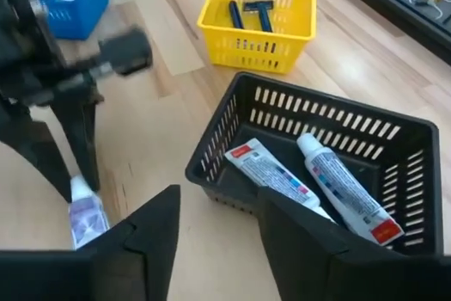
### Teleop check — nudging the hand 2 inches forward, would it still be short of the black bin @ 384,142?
yes

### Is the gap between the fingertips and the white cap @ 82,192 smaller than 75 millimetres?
no

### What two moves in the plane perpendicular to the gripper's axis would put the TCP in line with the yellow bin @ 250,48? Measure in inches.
The sideways and vertical offset from the gripper's axis to the yellow bin @ 250,48 is 1.7 inches right and 2.0 inches up.

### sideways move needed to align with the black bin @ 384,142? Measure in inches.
Compared with the fingertips, the black bin @ 384,142 sits off to the side by 5.5 inches right.

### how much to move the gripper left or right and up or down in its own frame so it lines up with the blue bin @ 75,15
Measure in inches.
The alignment correction needed for the blue bin @ 75,15 in the gripper's own frame is 6.1 inches left and 3.4 inches up.

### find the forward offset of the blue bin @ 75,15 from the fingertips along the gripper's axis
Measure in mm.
The forward distance from the fingertips along the gripper's pointing direction to the blue bin @ 75,15 is 260 millimetres.

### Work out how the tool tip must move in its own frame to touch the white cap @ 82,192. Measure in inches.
The TCP reaches the white cap @ 82,192 after a tool-frame translation of 3.8 inches left, 1.9 inches down and 3.4 inches forward.

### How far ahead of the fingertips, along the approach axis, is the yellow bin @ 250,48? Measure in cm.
Along the tool axis, the yellow bin @ 250,48 sits beyond the tool tip by 20.5 centimetres.

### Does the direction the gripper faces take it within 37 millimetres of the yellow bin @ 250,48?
no

